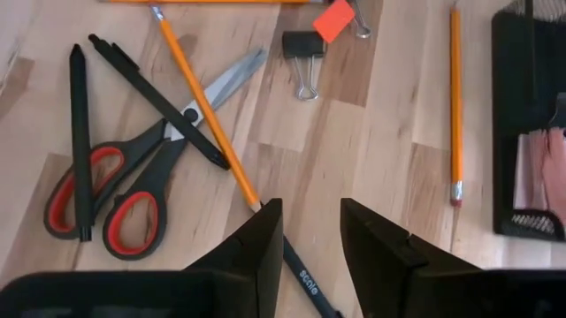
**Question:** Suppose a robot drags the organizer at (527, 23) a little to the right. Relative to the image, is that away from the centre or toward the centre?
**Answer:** Away from the centre.

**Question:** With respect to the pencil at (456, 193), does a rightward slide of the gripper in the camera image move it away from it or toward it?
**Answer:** Toward it.

